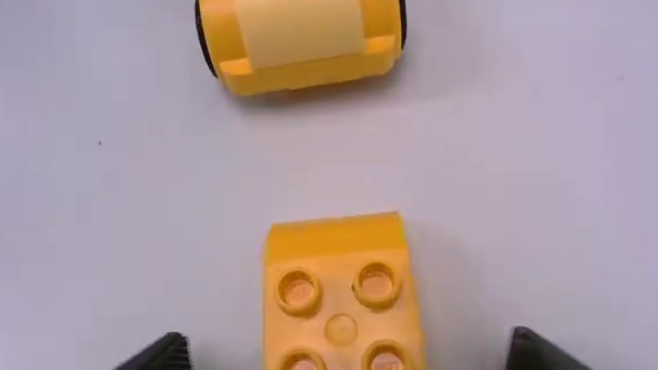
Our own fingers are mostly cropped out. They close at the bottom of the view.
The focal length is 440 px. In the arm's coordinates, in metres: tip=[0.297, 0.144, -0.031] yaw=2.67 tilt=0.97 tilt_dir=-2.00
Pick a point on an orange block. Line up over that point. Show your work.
Orange block: at (341, 330)
Where the gripper would land: (347, 355)
Error right in the image ≈ 0.000 m
Error up in the image ≈ 0.002 m
Image right, in the arm's axes = (cos(yaw), sin(yaw)) = (cos(2.67), sin(2.67)) = (-0.891, 0.454)
Image up, in the arm's axes = (-sin(yaw), cos(yaw)) = (-0.454, -0.891)
Move = error right · image right + error up · image up = 0.000 · (-0.891, 0.454) + 0.002 · (-0.454, -0.891) = (-0.001, -0.002) m
Goal = tip + move = (0.297, 0.144) + (-0.001, -0.002) = (0.296, 0.142) m
Distance to move = √((-0.001)² + (-0.002)²) = 0.002 m
Lined up already (within 0.02 m)? 0.002 < 0.02, so yes
